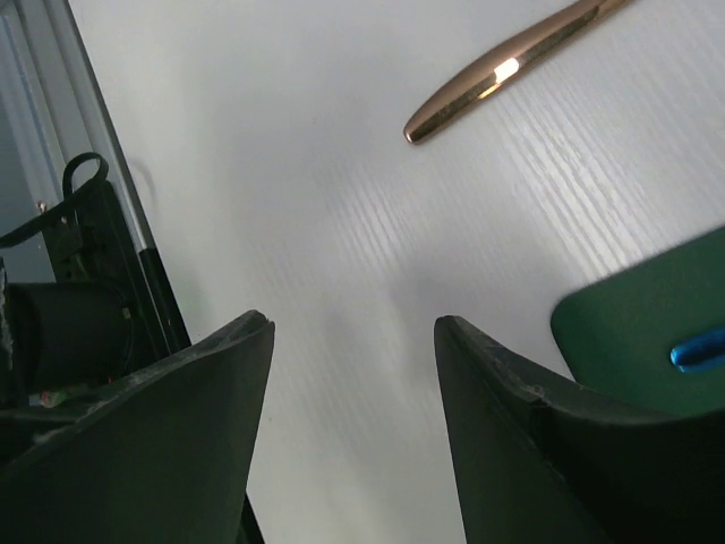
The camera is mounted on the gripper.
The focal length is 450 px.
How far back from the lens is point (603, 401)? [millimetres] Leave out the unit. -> 77
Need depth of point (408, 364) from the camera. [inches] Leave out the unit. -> 8.6
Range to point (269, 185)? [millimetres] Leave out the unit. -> 254
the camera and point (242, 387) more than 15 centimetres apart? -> no
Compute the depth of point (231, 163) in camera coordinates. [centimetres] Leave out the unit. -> 26.5
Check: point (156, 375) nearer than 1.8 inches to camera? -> no
